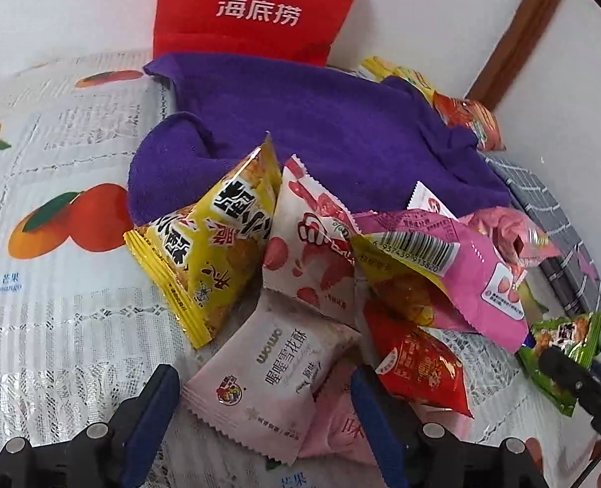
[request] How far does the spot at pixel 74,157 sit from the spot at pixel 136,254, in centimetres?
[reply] Around 11.2 cm.
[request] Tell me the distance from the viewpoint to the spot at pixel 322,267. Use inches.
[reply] Its depth is about 5.5 in.
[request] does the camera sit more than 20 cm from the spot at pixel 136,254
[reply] No.
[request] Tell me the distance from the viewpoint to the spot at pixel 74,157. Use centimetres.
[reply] The spot at pixel 74,157 sits about 17.0 cm away.
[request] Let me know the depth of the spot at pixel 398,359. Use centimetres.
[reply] Roughly 12.1 cm.
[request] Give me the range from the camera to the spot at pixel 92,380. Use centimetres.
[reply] 9.7 cm or so.
